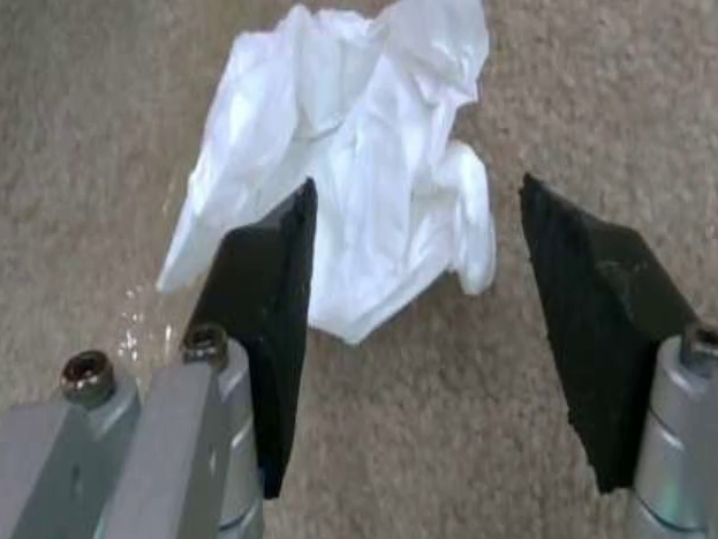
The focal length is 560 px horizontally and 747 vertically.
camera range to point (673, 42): 13.7 cm
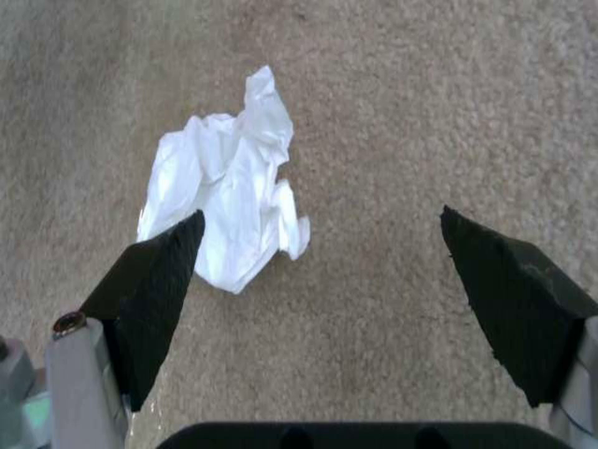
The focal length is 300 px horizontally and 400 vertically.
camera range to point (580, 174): 12.0 cm
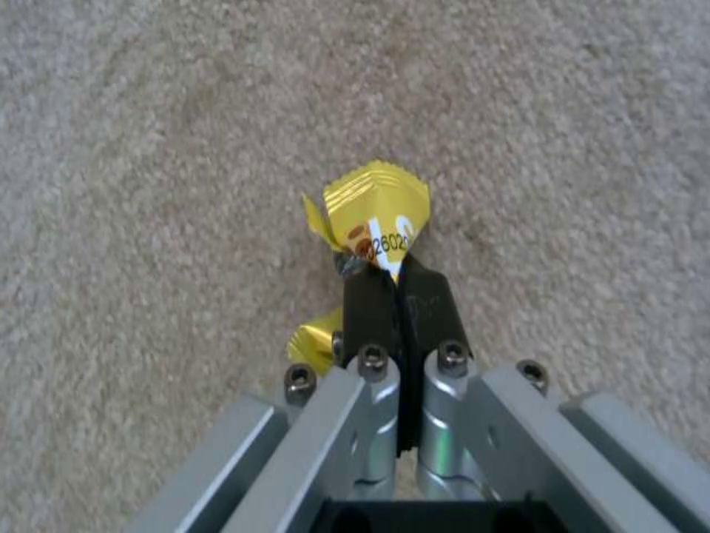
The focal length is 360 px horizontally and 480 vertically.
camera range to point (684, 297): 11.9 cm
